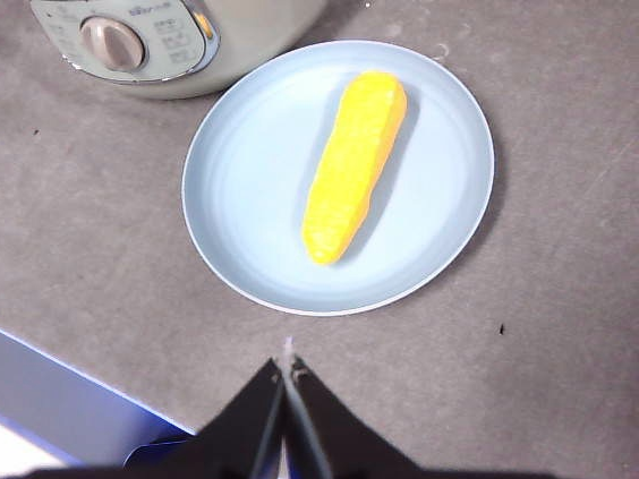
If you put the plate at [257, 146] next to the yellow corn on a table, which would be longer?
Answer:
the plate
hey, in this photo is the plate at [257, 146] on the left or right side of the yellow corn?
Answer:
left
